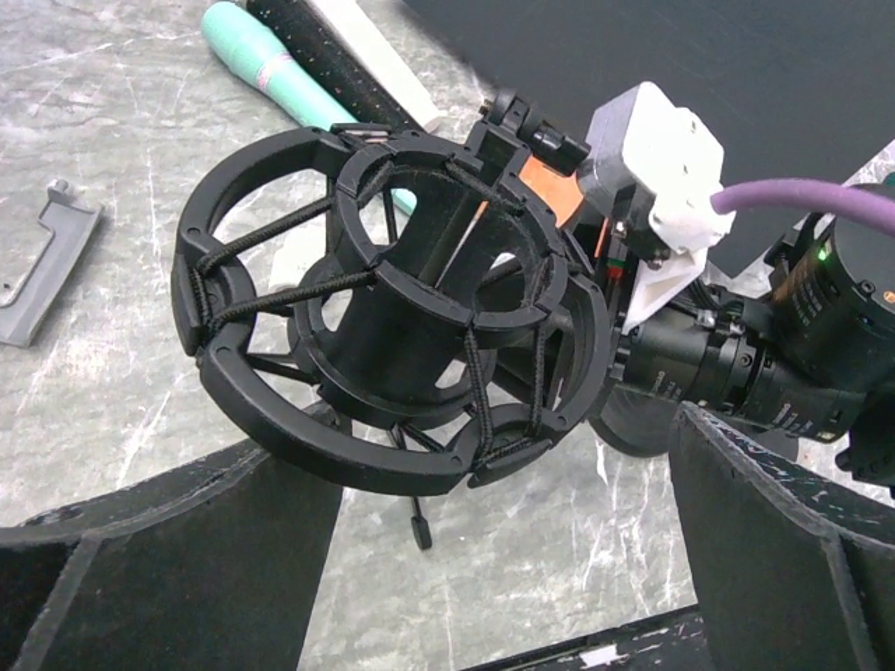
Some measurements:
the grey bracket near x=7, y=322 sideways correction: left 12.4 inches
remaining fingertip advance to the grey bracket near x=7, y=322: 6.0 inches
